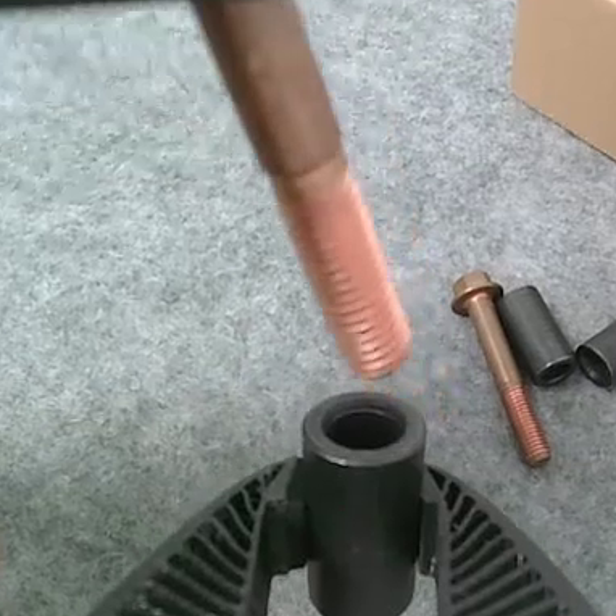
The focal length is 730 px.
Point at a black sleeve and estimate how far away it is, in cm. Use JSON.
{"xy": [363, 507], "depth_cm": 11.3}
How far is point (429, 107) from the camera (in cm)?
33.7
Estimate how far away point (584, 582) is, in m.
0.23
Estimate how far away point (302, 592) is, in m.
0.23
